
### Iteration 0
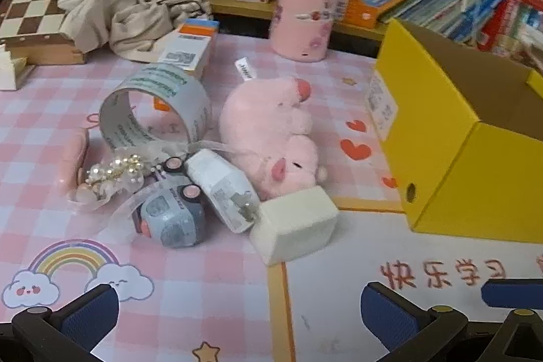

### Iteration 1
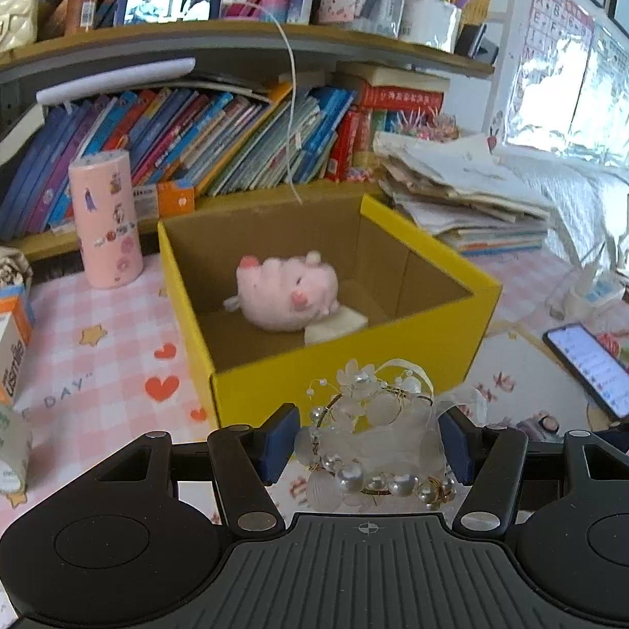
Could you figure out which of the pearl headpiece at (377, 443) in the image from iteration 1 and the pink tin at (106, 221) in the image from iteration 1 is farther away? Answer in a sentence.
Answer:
Of the pearl headpiece at (377, 443) in the image from iteration 1 and the pink tin at (106, 221) in the image from iteration 1, the more remote from the camera is the pink tin.
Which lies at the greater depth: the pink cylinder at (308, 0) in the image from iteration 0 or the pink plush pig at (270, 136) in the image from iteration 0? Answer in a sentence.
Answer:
Between the pink plush pig at (270, 136) in the image from iteration 0 and the pink cylinder at (308, 0) in the image from iteration 0, the one that lies farther from the camera is the pink cylinder.
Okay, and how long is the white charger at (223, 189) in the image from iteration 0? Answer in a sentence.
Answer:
The maximum extent of the white charger at (223, 189) in the image from iteration 0 is roughly 0.067 meters.
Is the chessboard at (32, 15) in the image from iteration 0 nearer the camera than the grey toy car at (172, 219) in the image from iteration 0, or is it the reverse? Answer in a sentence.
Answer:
Of the chessboard at (32, 15) in the image from iteration 0 and the grey toy car at (172, 219) in the image from iteration 0, the one in front from the camera's view is the grey toy car.
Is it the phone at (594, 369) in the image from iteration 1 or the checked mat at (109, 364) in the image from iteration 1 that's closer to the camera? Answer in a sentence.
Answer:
Between the checked mat at (109, 364) in the image from iteration 1 and the phone at (594, 369) in the image from iteration 1, the nearer to the camera turns out to be the checked mat.
